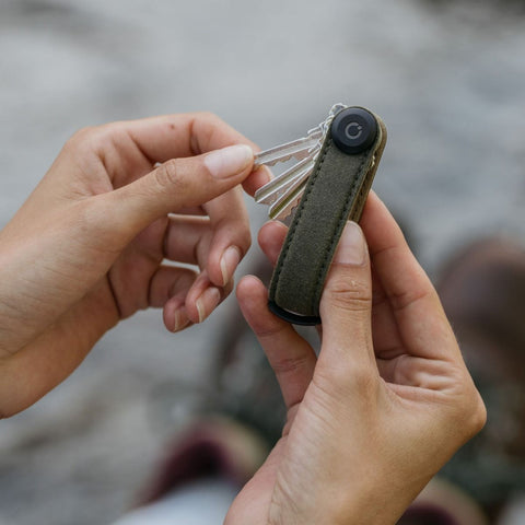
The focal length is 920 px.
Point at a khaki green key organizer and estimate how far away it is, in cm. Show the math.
Location: (322, 206)
Endpoints: (282, 317), (357, 107)
Apparent span = √((357 - 282)² + (317 - 107)²) = 223 px
Actual span ≈ 9.0 cm
Distance = focal length × actual span / apparent span = 920 × 9.0 / 223 = 37.1 cm
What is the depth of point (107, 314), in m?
0.49
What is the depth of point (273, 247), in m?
0.41
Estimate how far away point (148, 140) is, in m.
0.46
